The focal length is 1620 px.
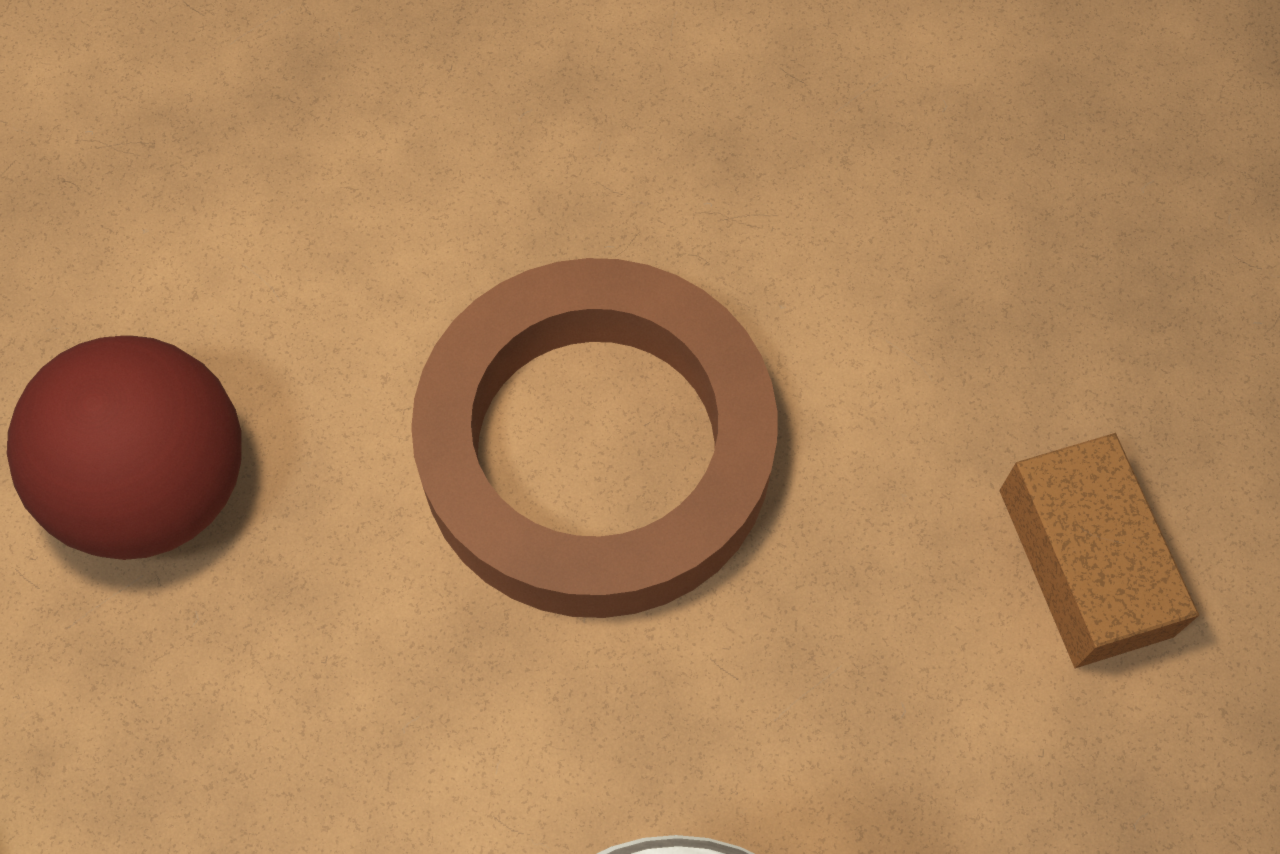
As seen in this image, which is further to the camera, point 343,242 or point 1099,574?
point 343,242

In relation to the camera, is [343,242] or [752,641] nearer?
[752,641]

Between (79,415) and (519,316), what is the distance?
0.14 meters

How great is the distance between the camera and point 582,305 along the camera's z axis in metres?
0.51

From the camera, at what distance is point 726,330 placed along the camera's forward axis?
0.51 meters

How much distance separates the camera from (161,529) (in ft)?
1.52

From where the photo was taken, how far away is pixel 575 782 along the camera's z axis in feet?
1.57

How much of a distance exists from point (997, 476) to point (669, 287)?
121mm

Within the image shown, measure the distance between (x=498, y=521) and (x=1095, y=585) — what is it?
0.581 ft

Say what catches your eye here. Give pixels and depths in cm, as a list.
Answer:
- ball [124,447]: 45.0 cm

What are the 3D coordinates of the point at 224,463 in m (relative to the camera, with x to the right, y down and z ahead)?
(-0.121, 0.011, 0.473)

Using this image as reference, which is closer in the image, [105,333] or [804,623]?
[804,623]

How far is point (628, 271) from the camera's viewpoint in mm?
517

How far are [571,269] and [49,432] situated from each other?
0.17m

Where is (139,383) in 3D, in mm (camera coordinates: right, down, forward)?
(-141, -12, 457)

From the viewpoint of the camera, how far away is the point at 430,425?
0.50 meters

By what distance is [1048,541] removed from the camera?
0.48m

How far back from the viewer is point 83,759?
0.48 metres
